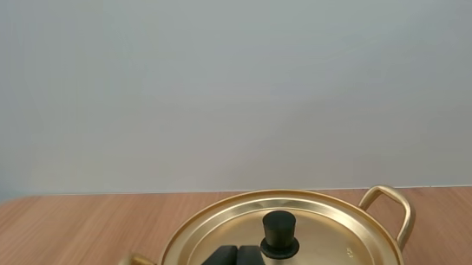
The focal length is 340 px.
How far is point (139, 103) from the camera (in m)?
0.388
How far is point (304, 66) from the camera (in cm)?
37.0
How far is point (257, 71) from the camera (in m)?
0.371
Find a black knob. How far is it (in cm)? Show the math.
Pixel: (280, 244)
Edge pixels: (279, 210), (279, 258)
Apparent size = 258 - 210 = 48 px
True size ≈ 3.2 cm
Distance from the camera = focal length · true size / apparent size = 340 · 3.2 / 48 = 22.7 cm
